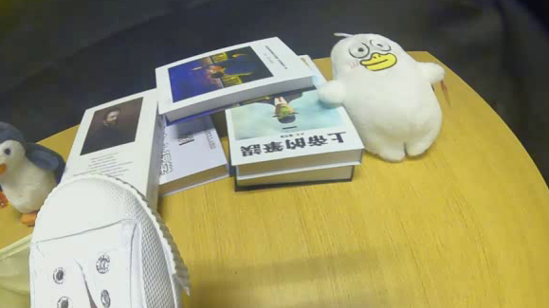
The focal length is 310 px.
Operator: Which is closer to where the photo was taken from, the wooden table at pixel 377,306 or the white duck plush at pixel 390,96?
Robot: The wooden table.
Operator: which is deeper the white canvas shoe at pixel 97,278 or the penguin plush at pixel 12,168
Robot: The penguin plush.
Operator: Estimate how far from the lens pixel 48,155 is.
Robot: 42.5 centimetres.
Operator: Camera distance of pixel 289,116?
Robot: 44.3 centimetres.
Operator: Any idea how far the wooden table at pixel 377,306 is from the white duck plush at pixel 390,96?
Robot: 29.0 centimetres.
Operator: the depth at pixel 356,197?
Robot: 41.8 centimetres.
